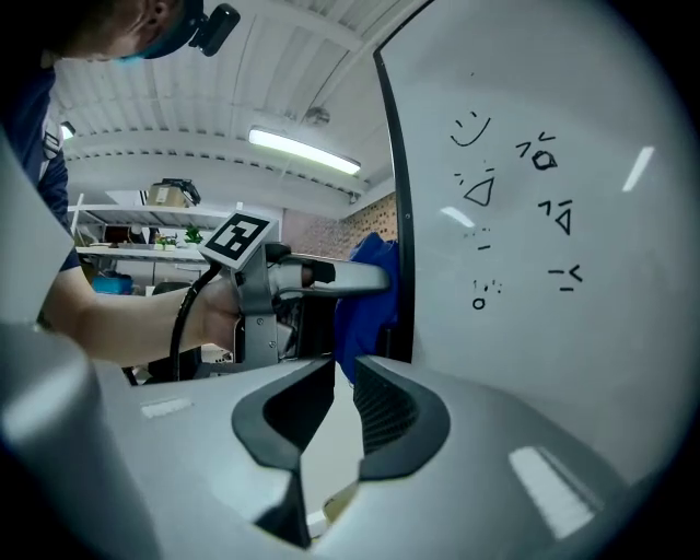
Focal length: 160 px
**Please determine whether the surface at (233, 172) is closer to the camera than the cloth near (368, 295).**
No.

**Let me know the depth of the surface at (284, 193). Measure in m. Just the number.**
2.252

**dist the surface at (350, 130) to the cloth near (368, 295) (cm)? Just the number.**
206.8

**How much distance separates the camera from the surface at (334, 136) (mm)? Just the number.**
1531

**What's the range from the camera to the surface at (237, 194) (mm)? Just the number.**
1978

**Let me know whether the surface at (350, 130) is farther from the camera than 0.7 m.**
Yes.

